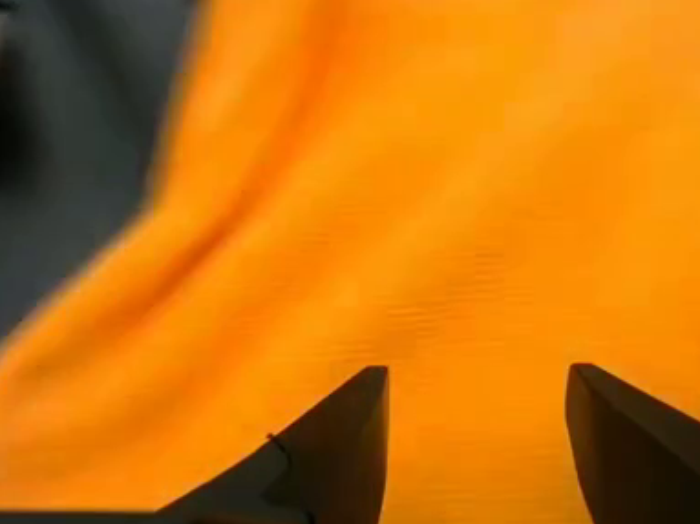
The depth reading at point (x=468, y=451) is 13 centimetres.
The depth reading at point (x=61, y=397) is 18 centimetres.
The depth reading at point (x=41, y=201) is 24 centimetres.
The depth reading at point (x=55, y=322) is 19 centimetres.
